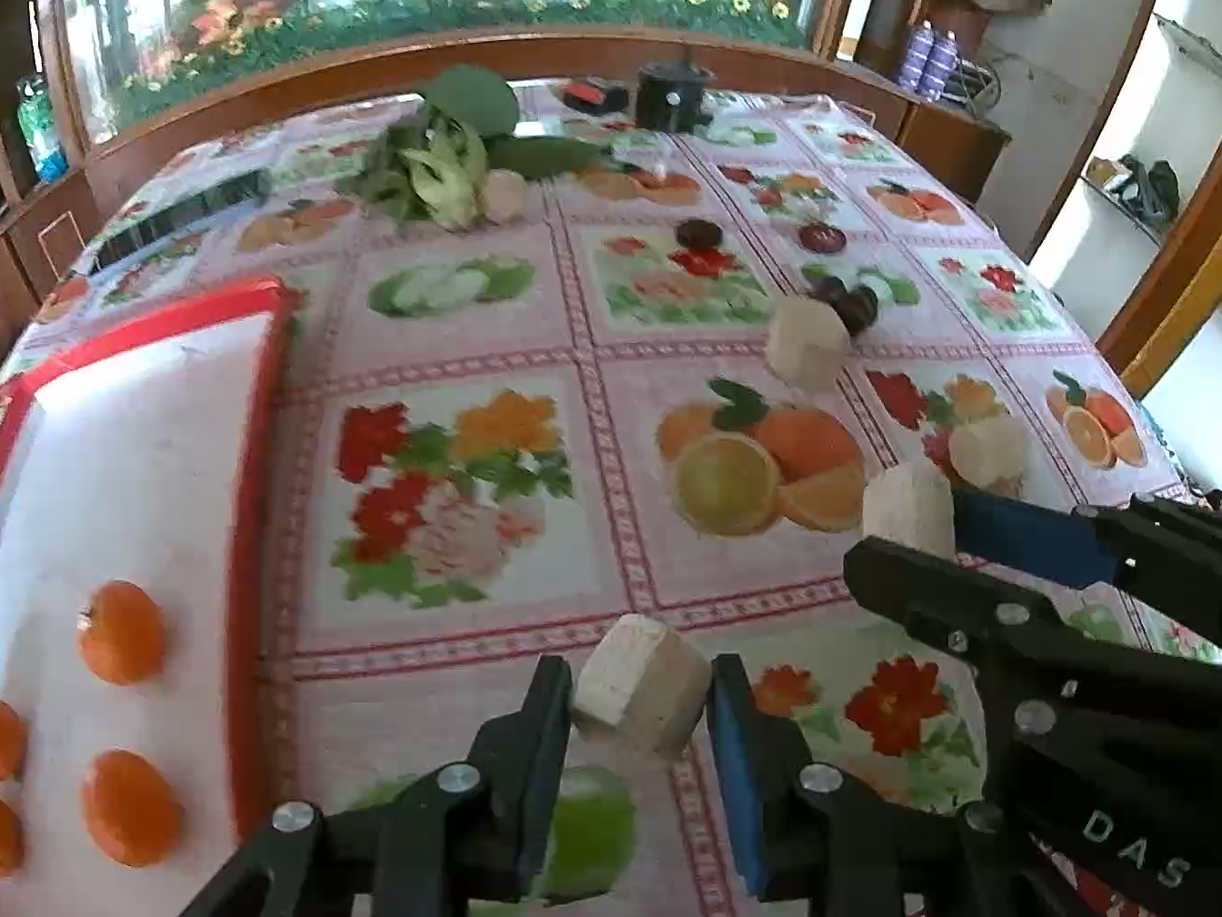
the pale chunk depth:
10 cm
